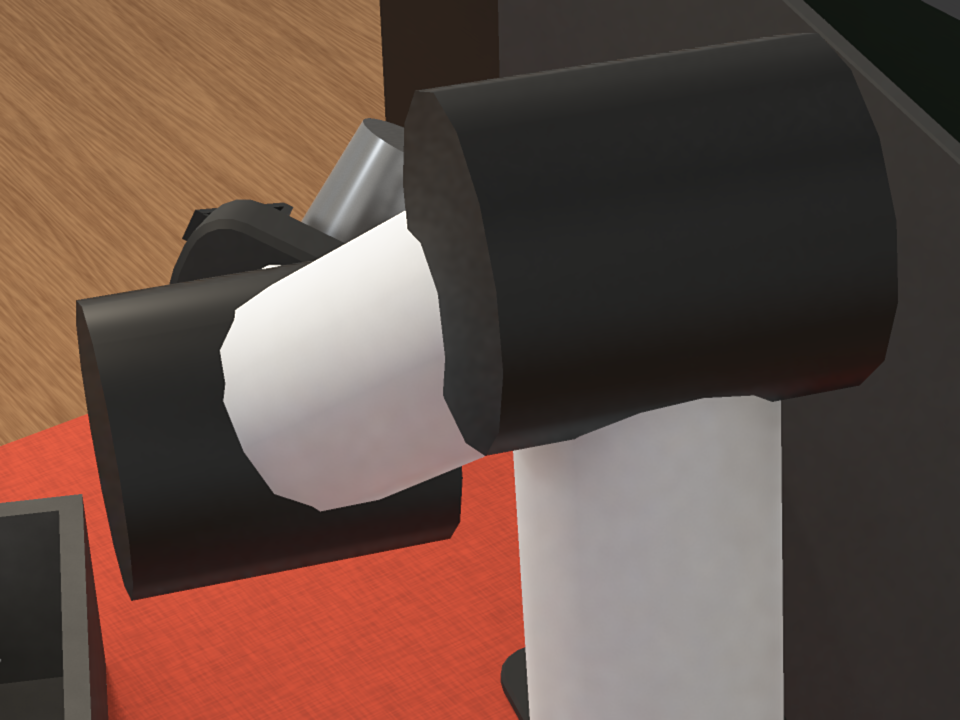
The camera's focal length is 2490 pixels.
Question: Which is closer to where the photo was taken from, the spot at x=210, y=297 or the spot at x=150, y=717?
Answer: The spot at x=210, y=297.

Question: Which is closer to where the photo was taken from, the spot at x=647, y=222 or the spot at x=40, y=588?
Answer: The spot at x=647, y=222.

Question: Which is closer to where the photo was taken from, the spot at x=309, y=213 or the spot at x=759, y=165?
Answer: The spot at x=759, y=165.

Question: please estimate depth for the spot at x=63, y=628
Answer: Roughly 1.269 meters.

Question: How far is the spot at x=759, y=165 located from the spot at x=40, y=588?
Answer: Roughly 0.816 meters.

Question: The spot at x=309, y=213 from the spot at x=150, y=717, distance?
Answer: Roughly 0.411 meters.

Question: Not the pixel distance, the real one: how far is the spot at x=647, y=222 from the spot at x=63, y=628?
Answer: Roughly 0.699 meters.

